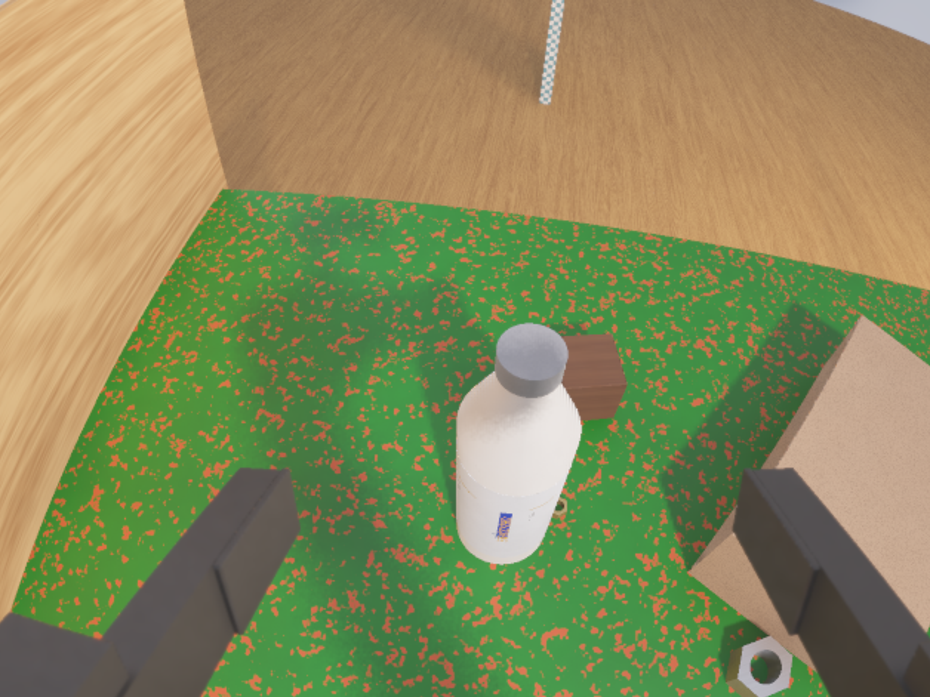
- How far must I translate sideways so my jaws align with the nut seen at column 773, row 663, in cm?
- Just about 17.5 cm to the right.
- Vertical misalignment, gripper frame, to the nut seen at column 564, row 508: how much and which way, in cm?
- I'd say 16.1 cm down.
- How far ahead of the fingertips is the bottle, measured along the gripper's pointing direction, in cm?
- It's 14.4 cm.
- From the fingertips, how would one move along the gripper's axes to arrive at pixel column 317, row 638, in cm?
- Estimate: 12.6 cm to the left, 21.3 cm down and 16.9 cm forward.
